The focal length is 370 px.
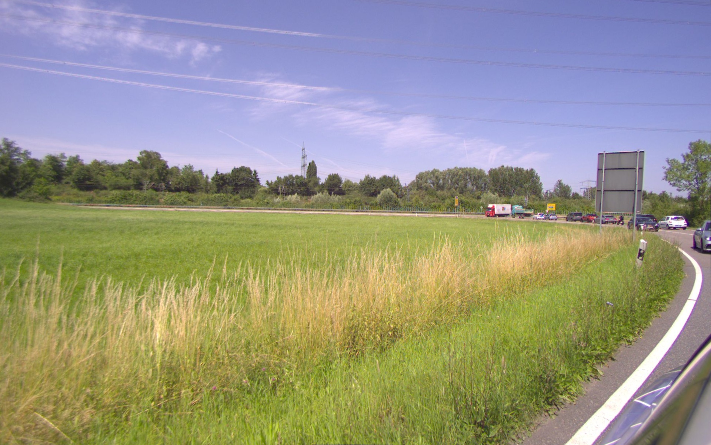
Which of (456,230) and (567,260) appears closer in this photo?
(567,260)

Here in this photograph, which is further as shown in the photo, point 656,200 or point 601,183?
point 656,200

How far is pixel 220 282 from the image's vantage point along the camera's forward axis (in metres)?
12.1

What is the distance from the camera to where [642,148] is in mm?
16971

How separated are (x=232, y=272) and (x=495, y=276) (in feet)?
35.2

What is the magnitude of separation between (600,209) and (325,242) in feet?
53.5

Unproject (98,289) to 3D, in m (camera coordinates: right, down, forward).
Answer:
(-7.85, 2.13, 11.43)

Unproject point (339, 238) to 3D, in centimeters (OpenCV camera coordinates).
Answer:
(-85, 153, 2898)

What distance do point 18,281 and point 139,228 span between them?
2030 centimetres

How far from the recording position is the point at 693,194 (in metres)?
45.4

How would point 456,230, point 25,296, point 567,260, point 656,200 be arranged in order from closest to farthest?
1. point 567,260
2. point 25,296
3. point 456,230
4. point 656,200

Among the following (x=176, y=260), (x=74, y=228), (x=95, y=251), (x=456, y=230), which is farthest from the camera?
(x=456, y=230)

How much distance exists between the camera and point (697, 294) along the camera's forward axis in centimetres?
730

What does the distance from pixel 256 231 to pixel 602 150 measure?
25287mm

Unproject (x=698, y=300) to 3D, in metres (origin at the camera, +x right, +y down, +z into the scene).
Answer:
(6.42, 1.47, 6.79)

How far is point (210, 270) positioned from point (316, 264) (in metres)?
4.63

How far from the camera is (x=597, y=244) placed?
11.6m

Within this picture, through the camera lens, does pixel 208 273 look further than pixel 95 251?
No

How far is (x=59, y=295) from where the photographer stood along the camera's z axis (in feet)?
35.9

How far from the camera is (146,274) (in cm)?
1383

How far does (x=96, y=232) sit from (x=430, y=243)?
24607 mm

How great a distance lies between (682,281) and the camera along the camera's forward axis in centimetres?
820

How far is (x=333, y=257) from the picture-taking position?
60.9 ft
